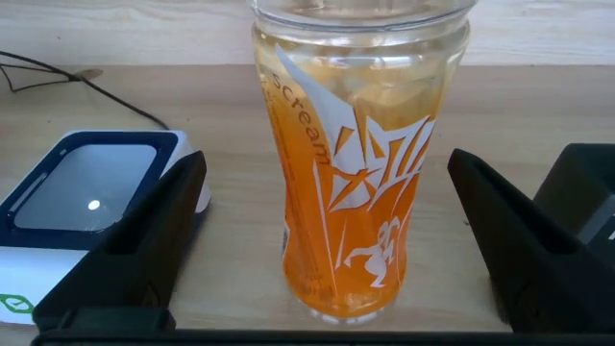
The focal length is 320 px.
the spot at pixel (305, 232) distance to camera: 13.8 cm
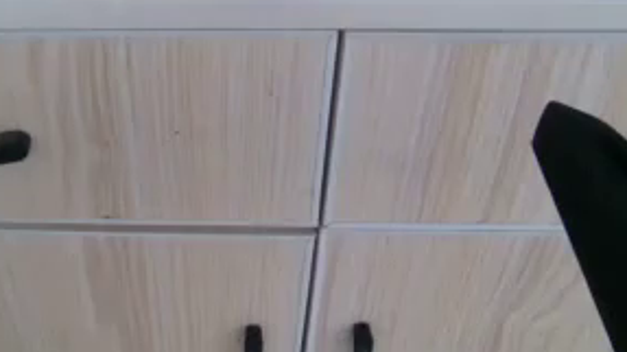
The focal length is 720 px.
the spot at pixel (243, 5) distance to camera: 26.2 cm
